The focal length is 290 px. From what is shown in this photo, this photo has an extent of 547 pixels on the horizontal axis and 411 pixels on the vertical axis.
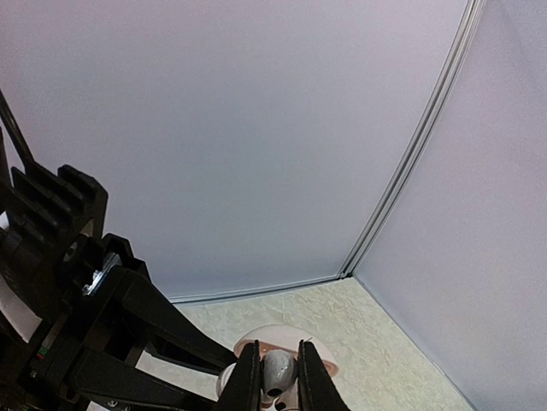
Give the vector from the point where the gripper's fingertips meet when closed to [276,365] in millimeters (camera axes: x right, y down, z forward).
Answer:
(-1, -2, -11)

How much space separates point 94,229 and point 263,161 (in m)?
0.416

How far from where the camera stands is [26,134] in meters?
0.268

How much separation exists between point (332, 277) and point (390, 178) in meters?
0.316

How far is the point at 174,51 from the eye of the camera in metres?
0.319

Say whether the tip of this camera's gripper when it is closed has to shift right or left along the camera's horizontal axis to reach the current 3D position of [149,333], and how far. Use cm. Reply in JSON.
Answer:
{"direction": "left", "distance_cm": 6.3}

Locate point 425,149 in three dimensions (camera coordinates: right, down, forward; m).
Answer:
(0.373, -0.136, 0.649)

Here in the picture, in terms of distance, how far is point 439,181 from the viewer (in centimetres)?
61.4

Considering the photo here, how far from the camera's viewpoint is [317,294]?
0.670 metres

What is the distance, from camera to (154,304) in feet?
0.395

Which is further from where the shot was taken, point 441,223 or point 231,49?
point 441,223

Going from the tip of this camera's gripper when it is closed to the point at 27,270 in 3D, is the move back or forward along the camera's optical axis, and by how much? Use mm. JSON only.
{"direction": "back", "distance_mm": 45}

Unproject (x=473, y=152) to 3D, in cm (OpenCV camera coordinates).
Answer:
(44.6, -11.5, 54.2)

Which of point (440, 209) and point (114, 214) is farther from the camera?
point (440, 209)

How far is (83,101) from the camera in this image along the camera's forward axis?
0.959 ft

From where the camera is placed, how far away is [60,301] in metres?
0.071

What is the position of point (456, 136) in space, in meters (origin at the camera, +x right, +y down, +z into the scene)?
(0.425, -0.158, 0.577)

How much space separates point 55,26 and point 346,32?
16.68 inches

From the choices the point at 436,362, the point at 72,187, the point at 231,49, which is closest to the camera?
the point at 72,187

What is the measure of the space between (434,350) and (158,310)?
27.94 inches

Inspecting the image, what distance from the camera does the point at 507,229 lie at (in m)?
0.473

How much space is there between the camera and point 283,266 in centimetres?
66.7

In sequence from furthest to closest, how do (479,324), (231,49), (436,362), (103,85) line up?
(436,362), (479,324), (231,49), (103,85)

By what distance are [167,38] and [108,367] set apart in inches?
13.84

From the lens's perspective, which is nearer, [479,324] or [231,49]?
[231,49]

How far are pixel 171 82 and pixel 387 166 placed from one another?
0.528 m

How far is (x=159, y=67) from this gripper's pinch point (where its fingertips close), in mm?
352
